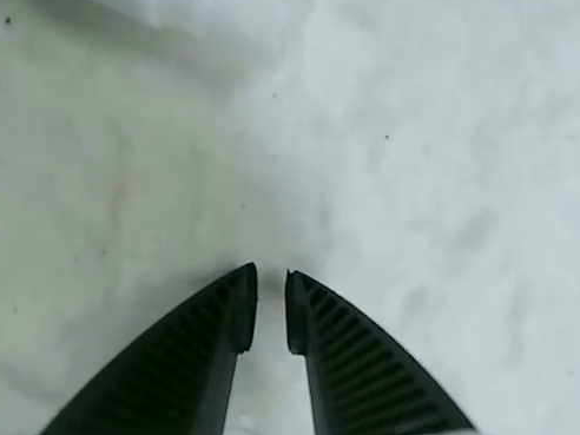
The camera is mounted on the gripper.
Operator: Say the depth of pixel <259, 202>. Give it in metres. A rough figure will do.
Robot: 0.14
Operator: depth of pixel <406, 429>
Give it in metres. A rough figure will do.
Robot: 0.08
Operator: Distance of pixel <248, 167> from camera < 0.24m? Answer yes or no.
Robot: Yes.
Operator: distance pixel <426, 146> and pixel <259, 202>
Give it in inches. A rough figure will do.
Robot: 2
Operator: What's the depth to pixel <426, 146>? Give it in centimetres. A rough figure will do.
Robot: 14
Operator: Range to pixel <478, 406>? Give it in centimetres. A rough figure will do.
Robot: 15
